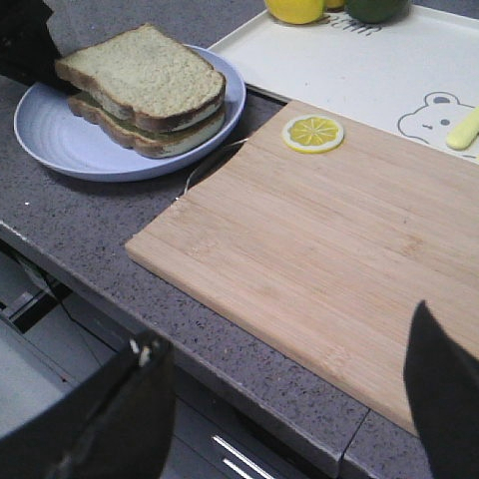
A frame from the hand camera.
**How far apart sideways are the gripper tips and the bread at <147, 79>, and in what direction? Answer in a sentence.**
The horizontal offset in the image from the tool tip to the bread at <147, 79> is 12.8 cm to the left.

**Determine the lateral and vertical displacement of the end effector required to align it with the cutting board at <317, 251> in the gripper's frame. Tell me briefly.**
Go 2.6 cm to the right and 7.6 cm down.

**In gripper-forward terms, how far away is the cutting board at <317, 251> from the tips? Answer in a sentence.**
In the pointing direction, the distance still to close between the jaws and the cutting board at <317, 251> is 24.2 cm.

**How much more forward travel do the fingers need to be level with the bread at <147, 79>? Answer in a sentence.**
The remaining forward travel before the fingers are even with the bread at <147, 79> is 38.7 cm.

